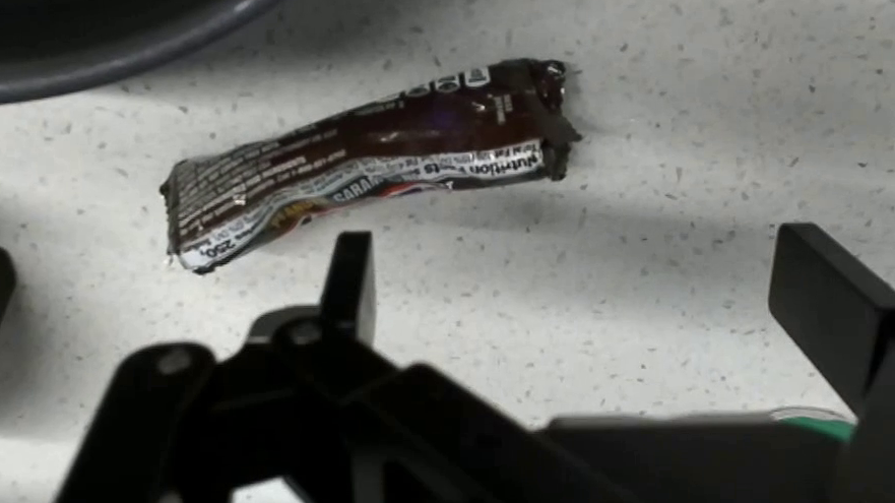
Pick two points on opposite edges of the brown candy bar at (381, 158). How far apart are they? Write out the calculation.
Physical span ≈ 11.9 cm
Edges: (168, 215), (560, 112)
Apparent span = sqrt((560 - 168)^2 + (215 - 112)^2) = 405 px
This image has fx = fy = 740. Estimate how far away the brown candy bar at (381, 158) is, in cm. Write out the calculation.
Depth = focal length * physical span / apparent span = 740 * 11.9 / 405 = 21.7 cm
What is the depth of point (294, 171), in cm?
20.1
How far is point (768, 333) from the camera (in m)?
0.27
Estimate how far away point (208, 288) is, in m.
0.26
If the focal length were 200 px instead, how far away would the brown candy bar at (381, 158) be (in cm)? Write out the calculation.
Depth = focal length * physical span / apparent span = 200 * 11.9 / 405 = 5.9 cm
